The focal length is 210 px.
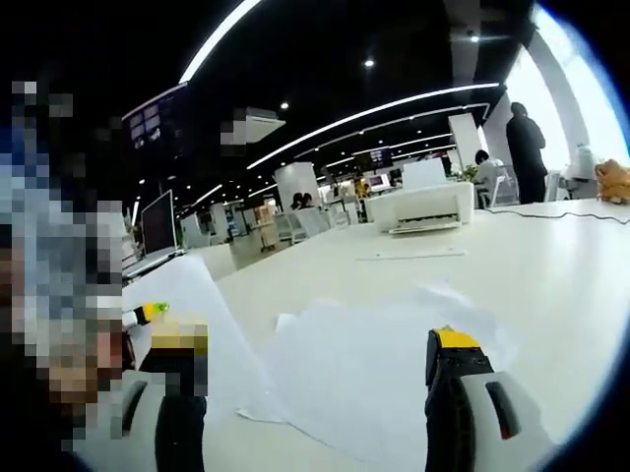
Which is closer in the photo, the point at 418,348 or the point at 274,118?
the point at 418,348

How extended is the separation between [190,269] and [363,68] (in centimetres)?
348.3

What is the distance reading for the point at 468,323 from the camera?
0.19 m

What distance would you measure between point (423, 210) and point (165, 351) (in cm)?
81.3

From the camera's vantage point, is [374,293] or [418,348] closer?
[418,348]

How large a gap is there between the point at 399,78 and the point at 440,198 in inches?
136.98

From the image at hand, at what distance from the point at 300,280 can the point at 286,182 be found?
16.702 ft

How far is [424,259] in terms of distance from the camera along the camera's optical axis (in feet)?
1.41

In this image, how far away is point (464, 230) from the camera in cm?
53.5

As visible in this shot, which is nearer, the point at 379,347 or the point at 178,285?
the point at 379,347

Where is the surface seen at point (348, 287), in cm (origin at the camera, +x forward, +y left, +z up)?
(40.2, -6.6, -9.7)

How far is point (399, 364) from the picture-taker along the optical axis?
0.17 m

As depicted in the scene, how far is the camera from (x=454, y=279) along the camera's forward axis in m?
0.30

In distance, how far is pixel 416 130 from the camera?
4.91 metres

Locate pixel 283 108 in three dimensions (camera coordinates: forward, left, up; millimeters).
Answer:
(3157, 569, 2336)

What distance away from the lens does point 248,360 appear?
0.23 m

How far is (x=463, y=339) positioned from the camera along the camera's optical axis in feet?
0.25
